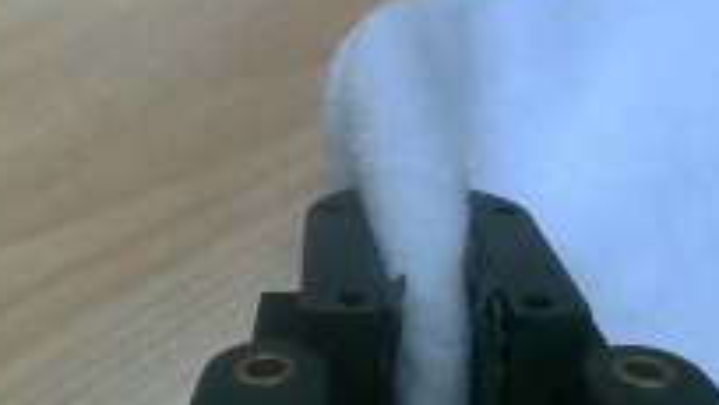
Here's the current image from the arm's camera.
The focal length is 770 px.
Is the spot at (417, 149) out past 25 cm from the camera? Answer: No
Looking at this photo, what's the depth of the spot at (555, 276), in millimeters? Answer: Somewhere near 85 mm.
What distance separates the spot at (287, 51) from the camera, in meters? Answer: Around 0.146 m.
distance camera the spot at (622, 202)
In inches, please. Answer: Depth: 4.4 in.
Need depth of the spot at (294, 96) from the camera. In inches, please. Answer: The depth is 5.6 in.
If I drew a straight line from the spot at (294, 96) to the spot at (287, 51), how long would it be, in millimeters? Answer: Roughly 10 mm.
